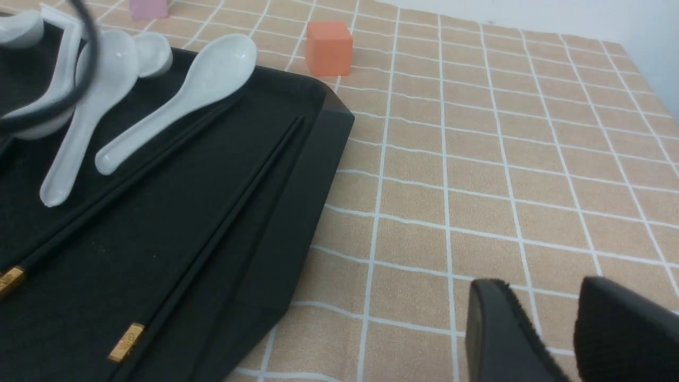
Q: Point to the tray.
A: <312, 159>
